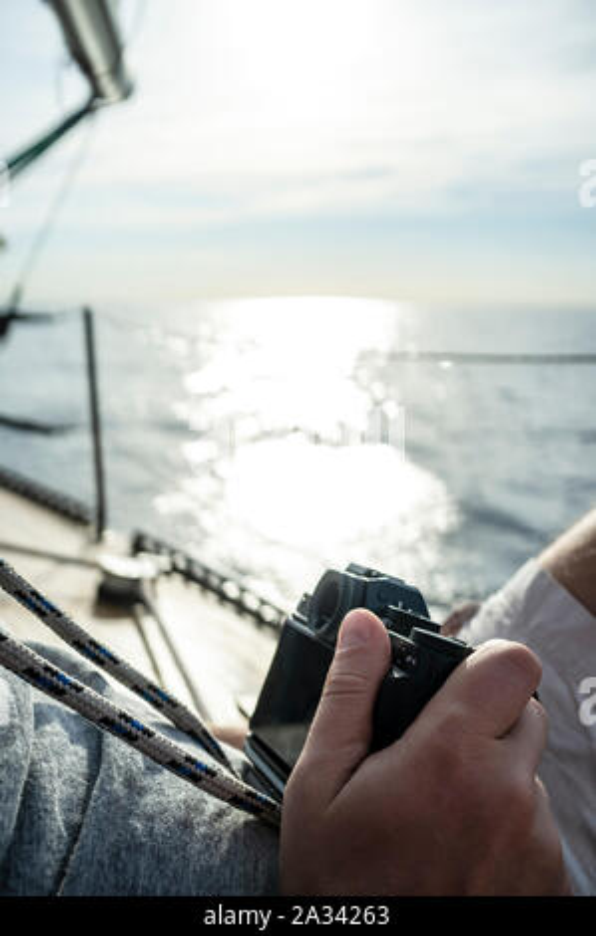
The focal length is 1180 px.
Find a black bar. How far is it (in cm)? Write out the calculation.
Pixel: (96, 425)
Opposite edges: (88, 309), (100, 538)
Size in the image = √((100 - 88)² + (538 - 309)²) = 229 px
Physical size ≈ 60.0 cm
Depth = focal length · physical size / size in the image = 1180 · 60.0 / 229 = 309.2 cm
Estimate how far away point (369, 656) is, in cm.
80.4
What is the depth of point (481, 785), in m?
0.74
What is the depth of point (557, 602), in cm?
121.7
